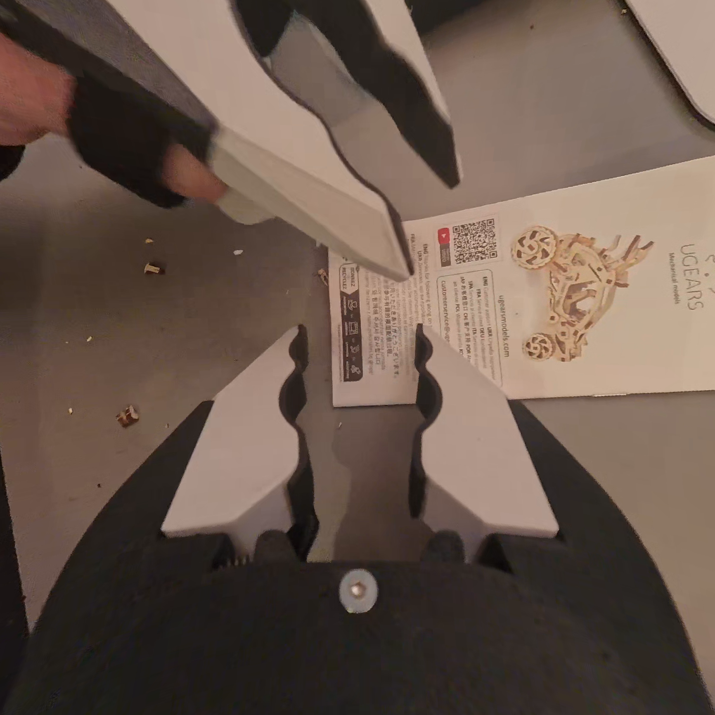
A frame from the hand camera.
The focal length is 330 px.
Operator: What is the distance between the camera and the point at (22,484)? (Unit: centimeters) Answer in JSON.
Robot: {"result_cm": 18.6}
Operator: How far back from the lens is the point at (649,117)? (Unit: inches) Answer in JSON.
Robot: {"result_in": 5.9}
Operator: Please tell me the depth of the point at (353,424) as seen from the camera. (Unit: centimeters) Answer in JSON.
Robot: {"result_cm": 15.7}
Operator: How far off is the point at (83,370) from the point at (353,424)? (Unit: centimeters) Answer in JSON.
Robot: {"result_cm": 15.7}
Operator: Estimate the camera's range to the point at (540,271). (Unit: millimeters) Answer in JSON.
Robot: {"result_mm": 142}
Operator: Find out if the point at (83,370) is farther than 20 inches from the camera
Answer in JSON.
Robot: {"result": false}
